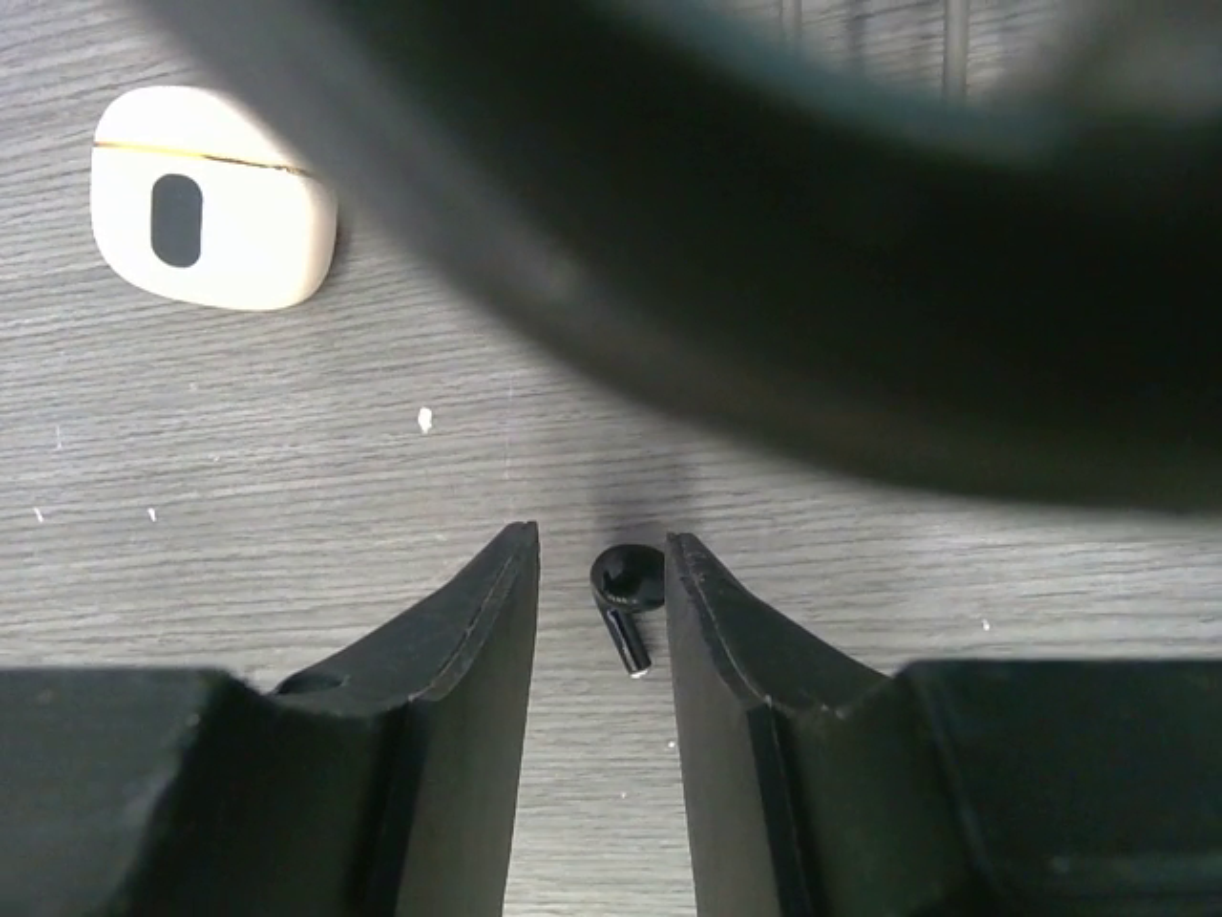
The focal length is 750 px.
the cream-white charging case width (real): 0.050 meters
measured depth of the cream-white charging case: 0.153 meters
